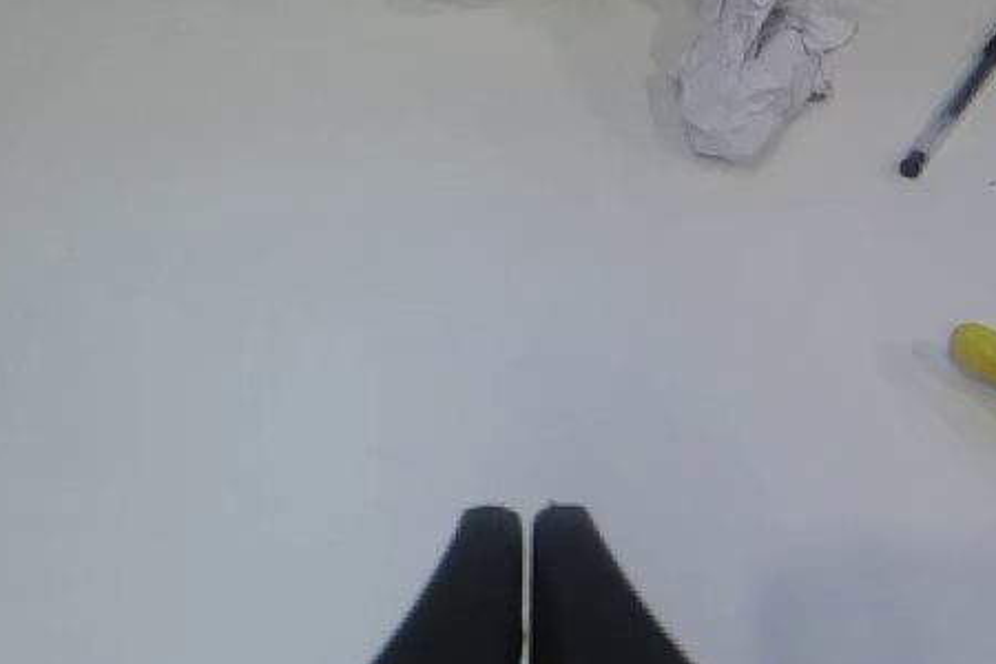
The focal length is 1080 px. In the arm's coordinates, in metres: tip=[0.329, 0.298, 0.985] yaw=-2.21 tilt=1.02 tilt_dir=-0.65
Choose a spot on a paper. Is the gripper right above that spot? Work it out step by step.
Paper: at (753, 47)
Going straight down, the gripper lands: below the image
Error right in the image ~ 0.104 m
Error up in the image ~ 0.316 m
Image right, in the arm's axes = (cos(yaw), sin(yaw)) = (cos(-2.21), sin(-2.21)) = (-0.597, -0.803)
Image up, in the arm's axes = (-sin(yaw), cos(yaw)) = (0.803, -0.597)
Move = error right * image right + error up * image up = 0.104 * (-0.597, -0.803) + 0.316 * (0.803, -0.597) = (0.192, -0.272) m
New position = tip + move = (0.329, 0.298) + (0.192, -0.272) = (0.521, 0.026) m
Length of the move = sqrt(0.192**2 + (-0.272)**2) = 0.333 m
Lined up (within 0.02 m)? 0.333 >= 0.02, so no
